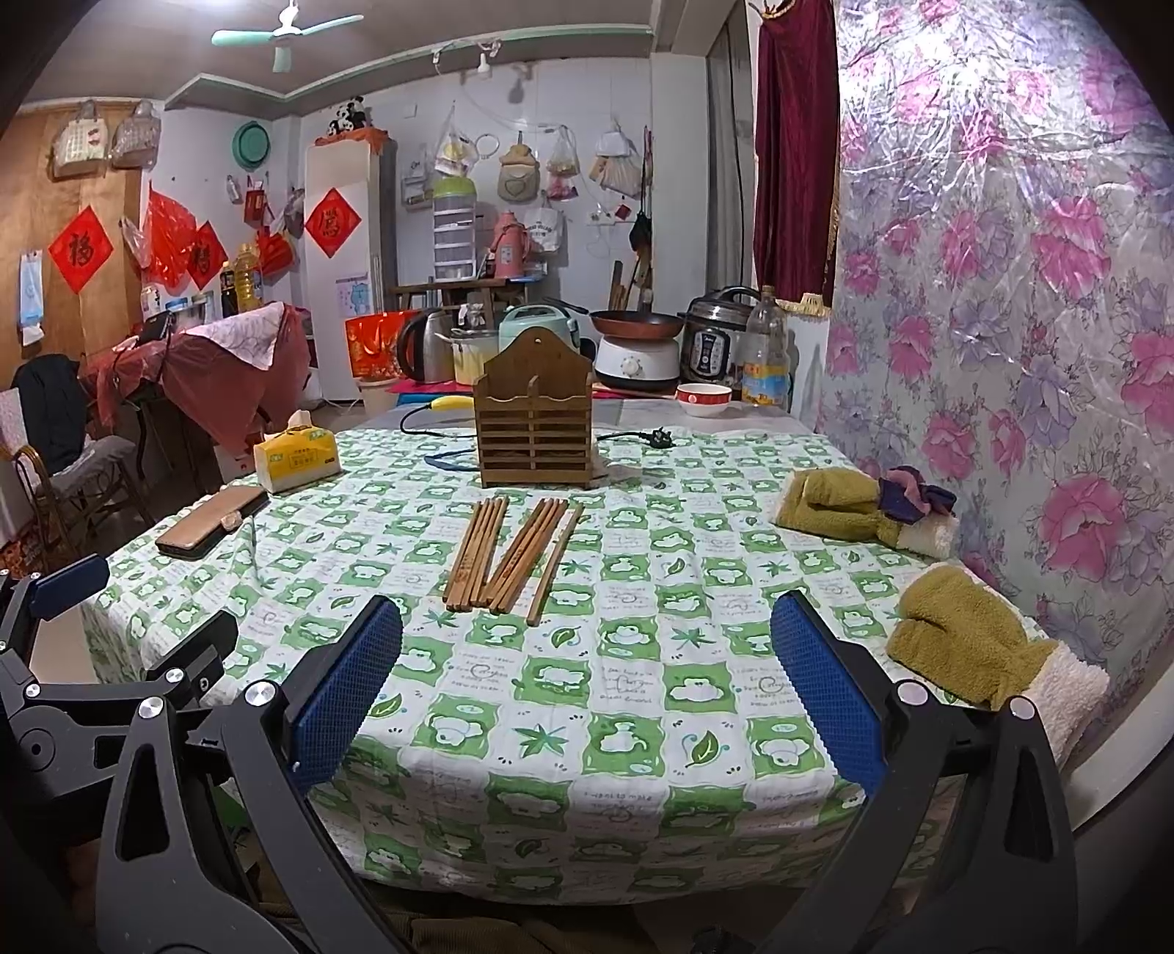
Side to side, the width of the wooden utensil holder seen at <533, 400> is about 142mm.
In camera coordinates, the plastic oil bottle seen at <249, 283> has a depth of 1474mm.
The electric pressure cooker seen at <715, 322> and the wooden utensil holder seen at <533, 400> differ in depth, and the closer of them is the wooden utensil holder.
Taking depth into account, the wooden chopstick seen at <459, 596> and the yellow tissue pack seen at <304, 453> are 383mm apart.
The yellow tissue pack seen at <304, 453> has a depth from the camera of 549mm.
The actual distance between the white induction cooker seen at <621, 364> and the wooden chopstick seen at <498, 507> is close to 703mm.
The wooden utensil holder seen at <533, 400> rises 169mm from the tabletop.
